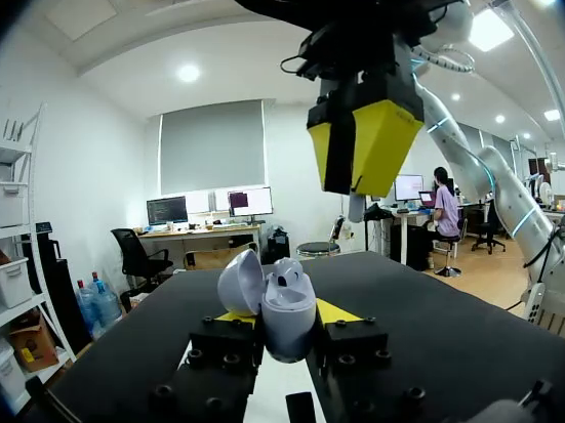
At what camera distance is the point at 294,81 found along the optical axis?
7.843 feet

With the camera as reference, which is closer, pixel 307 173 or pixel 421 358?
pixel 421 358

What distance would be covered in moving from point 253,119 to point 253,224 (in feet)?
5.098

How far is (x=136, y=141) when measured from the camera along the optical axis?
248.6cm

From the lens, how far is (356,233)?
2.982m

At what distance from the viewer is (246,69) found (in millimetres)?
2025

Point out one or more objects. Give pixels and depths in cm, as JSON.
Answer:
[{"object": "pale lilac earbud case", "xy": [287, 319], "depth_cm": 7.9}]

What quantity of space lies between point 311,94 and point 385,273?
2.931 metres

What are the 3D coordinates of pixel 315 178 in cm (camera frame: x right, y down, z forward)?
(44.6, -45.0, 291.1)

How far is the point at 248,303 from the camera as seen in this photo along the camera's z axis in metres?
0.087

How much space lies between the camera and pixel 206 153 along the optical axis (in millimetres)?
2786

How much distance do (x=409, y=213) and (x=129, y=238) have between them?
2945 millimetres

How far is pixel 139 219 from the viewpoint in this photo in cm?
253.5

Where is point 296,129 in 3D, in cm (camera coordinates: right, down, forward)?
(19.7, -115.7, 288.9)

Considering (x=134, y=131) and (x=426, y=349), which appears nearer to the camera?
(x=426, y=349)

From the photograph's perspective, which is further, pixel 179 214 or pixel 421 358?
pixel 179 214

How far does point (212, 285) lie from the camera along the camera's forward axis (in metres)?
0.517

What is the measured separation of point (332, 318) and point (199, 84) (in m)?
2.816
